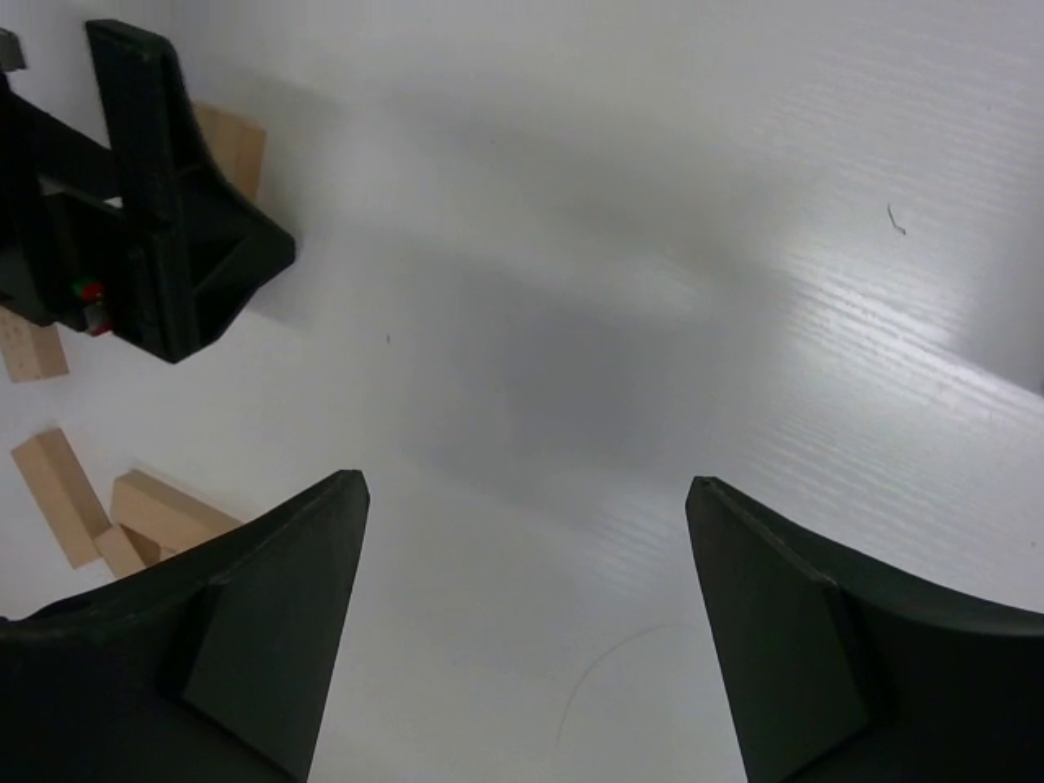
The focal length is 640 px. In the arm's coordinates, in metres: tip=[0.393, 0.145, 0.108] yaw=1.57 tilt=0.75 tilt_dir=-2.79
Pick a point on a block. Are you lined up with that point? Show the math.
Block: pixel (49, 465)
Spot straight below the gripper: (612, 406)
Error right in the picture ≈ -0.305 m
Error up in the picture ≈ -0.045 m
Picture right, in the arm's axes = (cos(yaw), sin(yaw)) = (cos(1.57), sin(1.57)) = (0.001, 1.000)
Picture up, in the arm's axes = (-sin(yaw), cos(yaw)) = (-1.000, 0.001)
Move = error right × picture right + error up × picture up = -0.305 × (0.001, 1.000) + (-0.045) × (-1.000, 0.001) = (0.045, -0.305) m
New position = tip + move = (0.393, 0.145) + (0.045, -0.305) = (0.438, -0.160) m
Distance to move = √(0.045² + (-0.305)²) = 0.308 m
Lined up (within 0.02 m)? 0.308 ≥ 0.02, so no
